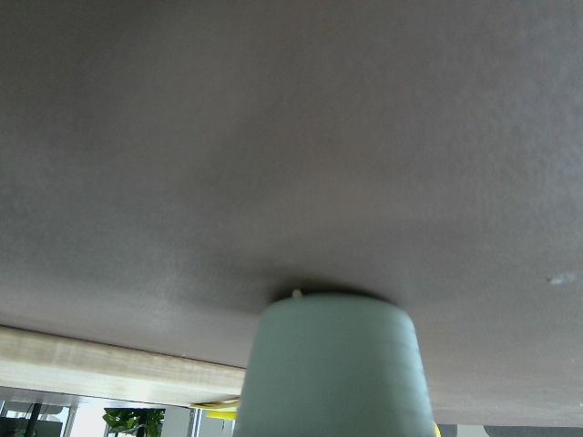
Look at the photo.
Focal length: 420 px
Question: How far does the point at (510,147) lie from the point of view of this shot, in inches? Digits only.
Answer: 2.8

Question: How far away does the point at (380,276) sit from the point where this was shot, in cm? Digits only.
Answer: 12.8

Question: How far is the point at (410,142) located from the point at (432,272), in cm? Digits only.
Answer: 6.3

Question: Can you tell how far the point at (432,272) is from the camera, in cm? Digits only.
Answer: 12.2

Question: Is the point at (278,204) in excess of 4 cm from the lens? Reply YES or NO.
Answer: YES

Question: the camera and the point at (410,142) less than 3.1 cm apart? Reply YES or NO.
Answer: NO

